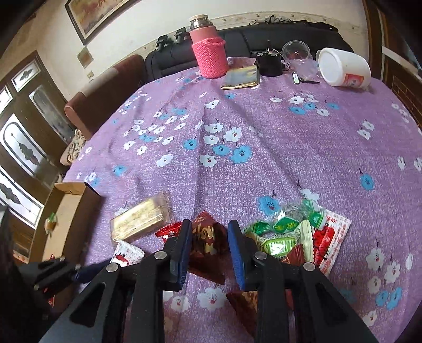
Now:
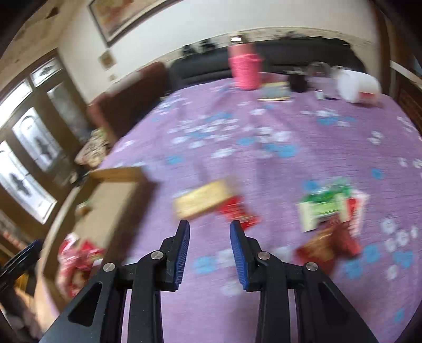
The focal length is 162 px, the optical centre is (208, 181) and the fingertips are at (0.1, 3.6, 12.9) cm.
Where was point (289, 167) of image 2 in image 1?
[239, 177]
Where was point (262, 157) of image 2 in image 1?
[205, 165]
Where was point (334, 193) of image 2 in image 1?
[297, 217]
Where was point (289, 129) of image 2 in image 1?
[249, 123]
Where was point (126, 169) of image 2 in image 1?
[77, 184]
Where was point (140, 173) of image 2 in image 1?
[86, 189]
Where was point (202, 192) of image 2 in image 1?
[135, 212]
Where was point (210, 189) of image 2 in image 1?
[142, 209]
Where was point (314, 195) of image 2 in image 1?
[268, 220]
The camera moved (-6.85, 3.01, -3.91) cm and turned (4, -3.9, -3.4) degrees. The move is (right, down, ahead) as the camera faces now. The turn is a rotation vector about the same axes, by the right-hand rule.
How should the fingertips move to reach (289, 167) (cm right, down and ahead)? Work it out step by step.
Same point in image 1: (239, 177)
Lens distortion: too large to triangulate
Depth by eye: about 20.6 cm
Right of the camera: about 11.3 cm
Down from the camera: about -2.0 cm
Offset = (right, down, depth) - fingertips = (11.3, -2.0, 20.6) - (0.1, 3.6, 12.9) = (11.2, -5.6, 7.7) cm
Between the fingers? no
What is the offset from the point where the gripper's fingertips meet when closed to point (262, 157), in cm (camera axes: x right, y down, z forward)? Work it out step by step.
Same point in image 1: (205, 165)
Lens distortion: too large to triangulate
Depth by eye: about 23.0 cm
Right of the camera: about 8.1 cm
Down from the camera: about -3.6 cm
Offset = (right, down, depth) - fingertips = (8.1, -3.6, 23.0) - (0.1, 3.6, 12.9) = (8.0, -7.2, 10.1) cm
Between the fingers? no
